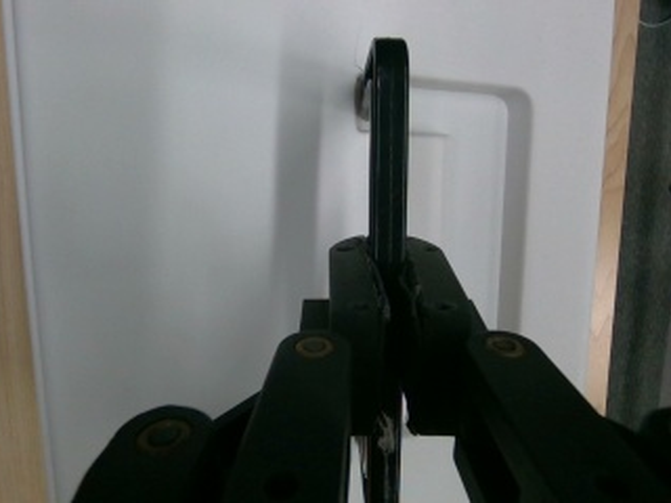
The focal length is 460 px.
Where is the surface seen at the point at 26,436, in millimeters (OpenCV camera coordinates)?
(-173, 104, 257)

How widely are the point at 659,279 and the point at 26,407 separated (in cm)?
149.8

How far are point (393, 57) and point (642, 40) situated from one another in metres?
1.429

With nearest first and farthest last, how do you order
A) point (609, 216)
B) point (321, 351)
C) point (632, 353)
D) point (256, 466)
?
1. point (256, 466)
2. point (321, 351)
3. point (609, 216)
4. point (632, 353)

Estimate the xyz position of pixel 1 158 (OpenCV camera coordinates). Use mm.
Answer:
(-175, -49, 241)

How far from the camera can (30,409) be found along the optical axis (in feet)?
0.843

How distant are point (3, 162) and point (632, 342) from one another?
4.838 ft

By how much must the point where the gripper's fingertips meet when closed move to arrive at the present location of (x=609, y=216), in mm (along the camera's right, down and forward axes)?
(218, -35, 262)

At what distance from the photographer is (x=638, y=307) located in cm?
126.0

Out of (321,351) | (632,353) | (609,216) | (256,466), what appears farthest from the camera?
(632,353)

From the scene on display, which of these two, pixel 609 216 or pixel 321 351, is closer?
pixel 321 351

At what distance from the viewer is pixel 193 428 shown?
5.9 cm

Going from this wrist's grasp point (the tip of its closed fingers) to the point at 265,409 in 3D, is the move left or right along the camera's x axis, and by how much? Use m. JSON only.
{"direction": "left", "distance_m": 0.020}

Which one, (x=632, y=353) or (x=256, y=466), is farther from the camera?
(x=632, y=353)

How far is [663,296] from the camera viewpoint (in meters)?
1.287

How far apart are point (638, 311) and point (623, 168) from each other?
110.7cm

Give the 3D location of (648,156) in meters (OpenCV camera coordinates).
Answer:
(0.854, -0.260, 1.214)

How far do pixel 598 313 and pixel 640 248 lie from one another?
1.064 meters

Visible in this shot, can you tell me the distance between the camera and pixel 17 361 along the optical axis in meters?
0.253

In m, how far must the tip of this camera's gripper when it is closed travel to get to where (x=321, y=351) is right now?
0.043

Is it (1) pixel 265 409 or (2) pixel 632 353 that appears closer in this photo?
(1) pixel 265 409

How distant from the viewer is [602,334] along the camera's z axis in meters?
0.384

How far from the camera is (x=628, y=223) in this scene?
1.215 meters

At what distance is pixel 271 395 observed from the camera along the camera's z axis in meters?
0.062

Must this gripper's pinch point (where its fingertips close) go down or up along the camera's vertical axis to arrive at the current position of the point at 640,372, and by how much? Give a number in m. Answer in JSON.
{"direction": "down", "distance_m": 0.342}

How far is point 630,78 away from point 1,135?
445mm

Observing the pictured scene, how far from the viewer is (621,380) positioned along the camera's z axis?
1267 millimetres
